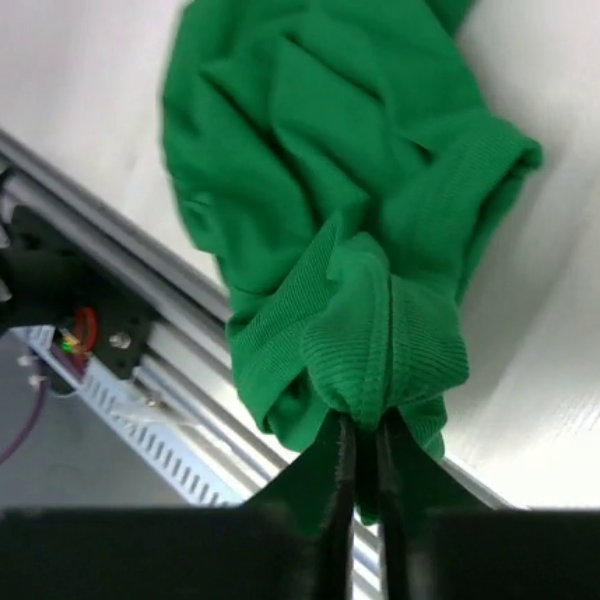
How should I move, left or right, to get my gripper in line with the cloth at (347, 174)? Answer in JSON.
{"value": "left"}
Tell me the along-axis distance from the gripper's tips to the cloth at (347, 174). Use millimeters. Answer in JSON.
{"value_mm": 197}
